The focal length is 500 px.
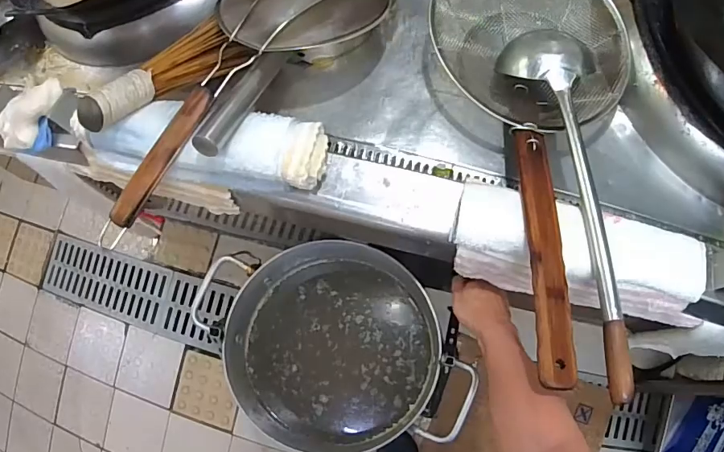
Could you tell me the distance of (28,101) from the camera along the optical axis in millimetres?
579

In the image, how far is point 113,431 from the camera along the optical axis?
1.273 metres

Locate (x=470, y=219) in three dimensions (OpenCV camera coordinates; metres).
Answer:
(0.118, -0.007, 0.534)

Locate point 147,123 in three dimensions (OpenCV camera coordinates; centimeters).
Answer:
(-26.3, -12.7, 55.7)

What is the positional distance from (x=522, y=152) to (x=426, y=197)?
5.06 inches

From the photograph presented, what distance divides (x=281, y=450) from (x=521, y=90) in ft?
3.627

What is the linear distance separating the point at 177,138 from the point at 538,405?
0.475m

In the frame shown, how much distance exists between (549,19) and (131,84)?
0.592 m

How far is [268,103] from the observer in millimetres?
721

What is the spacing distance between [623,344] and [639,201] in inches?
10.18

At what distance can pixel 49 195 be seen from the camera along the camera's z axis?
148.3 cm

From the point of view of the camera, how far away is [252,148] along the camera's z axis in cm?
54.1

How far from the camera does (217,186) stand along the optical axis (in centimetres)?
59.1

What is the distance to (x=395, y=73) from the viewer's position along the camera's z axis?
0.699 metres

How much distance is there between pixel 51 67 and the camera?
0.758 m

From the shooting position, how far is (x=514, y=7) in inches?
26.12

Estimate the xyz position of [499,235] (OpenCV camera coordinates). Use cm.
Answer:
(14.8, 1.0, 52.1)

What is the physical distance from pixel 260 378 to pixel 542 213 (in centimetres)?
52.0
